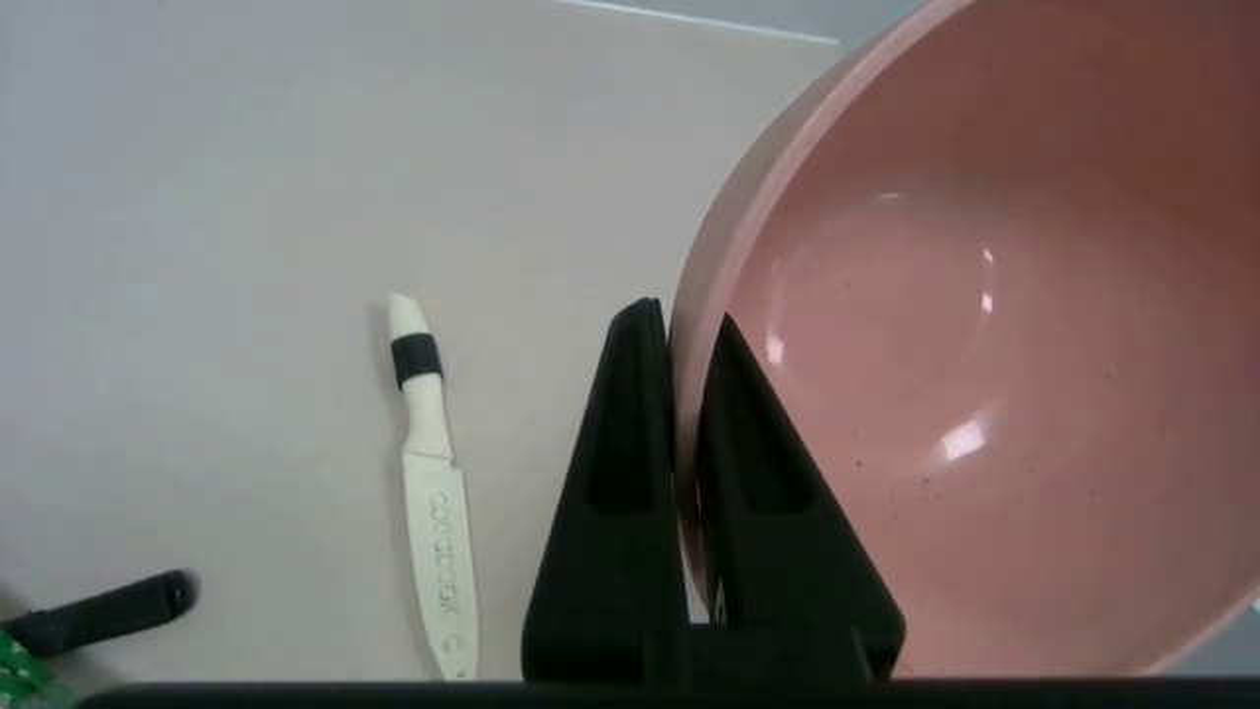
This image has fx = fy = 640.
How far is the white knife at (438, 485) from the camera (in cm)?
28.2
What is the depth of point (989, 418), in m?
0.158
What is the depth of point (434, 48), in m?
0.534
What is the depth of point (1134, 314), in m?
0.148
